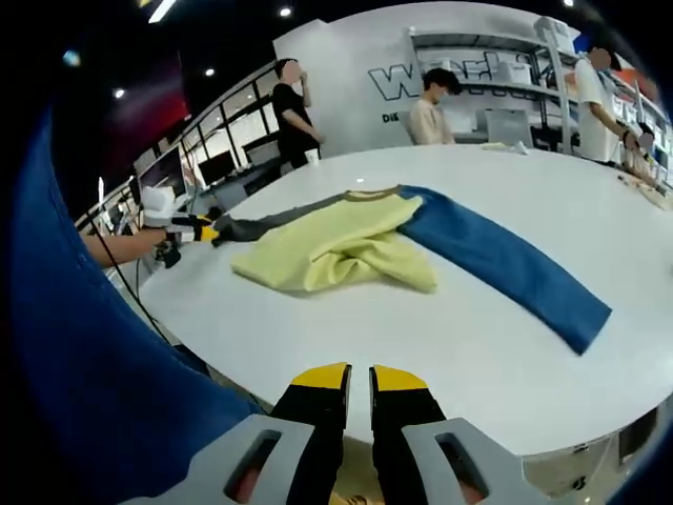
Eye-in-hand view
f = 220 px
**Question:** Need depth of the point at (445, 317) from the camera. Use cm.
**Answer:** 19

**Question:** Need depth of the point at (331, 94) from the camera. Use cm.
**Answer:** 222

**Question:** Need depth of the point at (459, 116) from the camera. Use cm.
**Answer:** 173

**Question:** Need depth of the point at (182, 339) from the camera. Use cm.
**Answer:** 25

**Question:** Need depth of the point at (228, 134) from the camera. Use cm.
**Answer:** 347

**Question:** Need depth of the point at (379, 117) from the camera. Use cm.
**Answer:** 234

